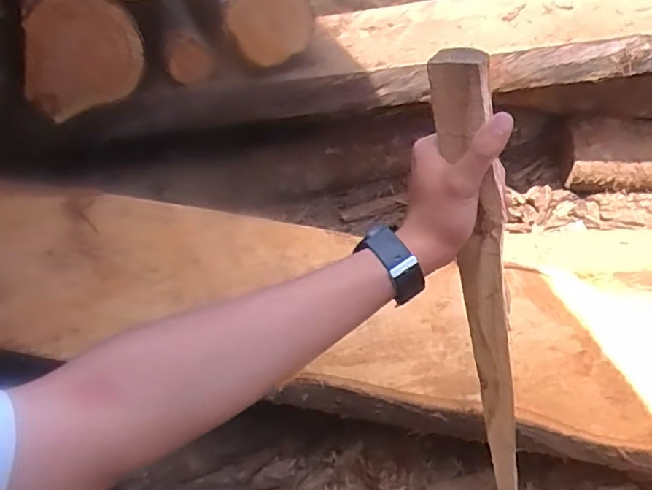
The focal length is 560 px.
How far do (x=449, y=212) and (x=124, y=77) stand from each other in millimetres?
1059

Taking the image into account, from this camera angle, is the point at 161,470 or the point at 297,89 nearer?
the point at 161,470

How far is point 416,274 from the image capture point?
0.43 m

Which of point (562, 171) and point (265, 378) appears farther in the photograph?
point (562, 171)

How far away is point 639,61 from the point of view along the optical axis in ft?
3.91

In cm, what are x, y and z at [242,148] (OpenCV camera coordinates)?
(-22.1, -25.7, 154.6)

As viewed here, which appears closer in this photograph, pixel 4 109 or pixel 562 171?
pixel 4 109

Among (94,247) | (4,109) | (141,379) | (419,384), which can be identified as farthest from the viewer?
(4,109)

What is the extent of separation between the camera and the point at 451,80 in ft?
1.30

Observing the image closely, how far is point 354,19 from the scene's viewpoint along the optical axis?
1431mm

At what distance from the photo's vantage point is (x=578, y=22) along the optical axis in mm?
1246

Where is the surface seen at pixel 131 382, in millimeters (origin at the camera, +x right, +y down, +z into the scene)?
(-124, 88, 371)

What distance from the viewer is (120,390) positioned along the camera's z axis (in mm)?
367

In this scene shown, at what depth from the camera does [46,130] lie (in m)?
1.40

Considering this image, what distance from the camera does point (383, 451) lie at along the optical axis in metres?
1.05

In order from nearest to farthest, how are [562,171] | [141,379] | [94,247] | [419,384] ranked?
[141,379] → [419,384] → [94,247] → [562,171]

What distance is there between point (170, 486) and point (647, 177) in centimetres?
139.4

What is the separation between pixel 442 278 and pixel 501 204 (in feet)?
1.46

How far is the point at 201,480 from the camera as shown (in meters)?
1.03

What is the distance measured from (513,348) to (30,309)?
0.78m

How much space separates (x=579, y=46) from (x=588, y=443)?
0.83 m

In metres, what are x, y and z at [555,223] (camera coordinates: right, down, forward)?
(0.621, -0.059, 1.486)

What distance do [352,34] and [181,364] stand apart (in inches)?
46.52
